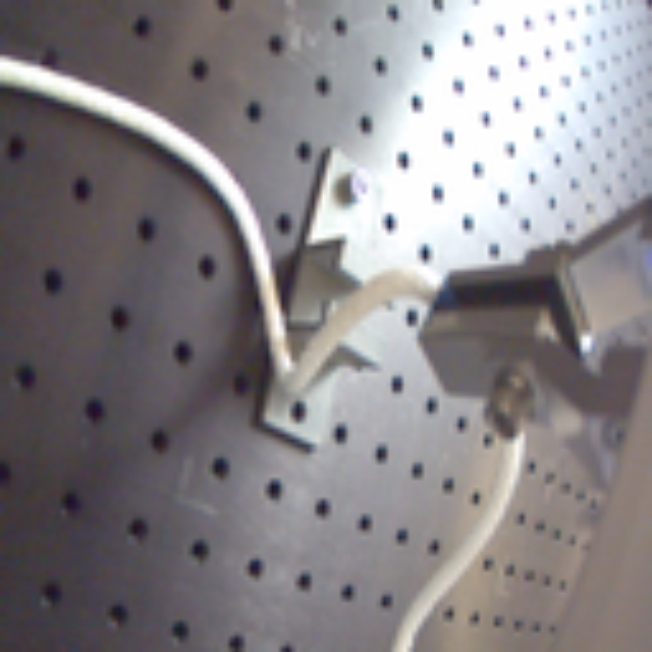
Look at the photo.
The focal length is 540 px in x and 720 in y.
How far into the scene is the spot at (12, 399), counting from the camera? Measure in cm. Reply in plain English.
Answer: Along the camera's viewing axis, the spot at (12, 399) is 14.7 cm out.
closest to cam between the spot at (252, 104) and the spot at (48, 257)? Reply in plain English.
Answer: Between the spot at (252, 104) and the spot at (48, 257), the one closer to the camera is the spot at (48, 257).
The spot at (12, 399) to the spot at (460, 481), how far? Measure in cm. Reply in plain English.
Answer: The distance of the spot at (12, 399) from the spot at (460, 481) is about 21.1 cm.
Determine the distance from the spot at (384, 165) to the spot at (476, 262). Measure in cm. Reply in plain English.
Answer: The real-world distance between the spot at (384, 165) and the spot at (476, 262) is approximately 7.1 cm.
Depth of the spot at (460, 481) from the viewer? Measure in cm. Reply in plain English.
Answer: In this image, the depth of the spot at (460, 481) is roughly 26.9 cm.
Can you tell if the spot at (384, 165) is closer to the camera than the spot at (12, 369)?
Answer: no
In this photo, does the spot at (476, 262) lie less than 20 cm from the point the shot was taken from?
Answer: no
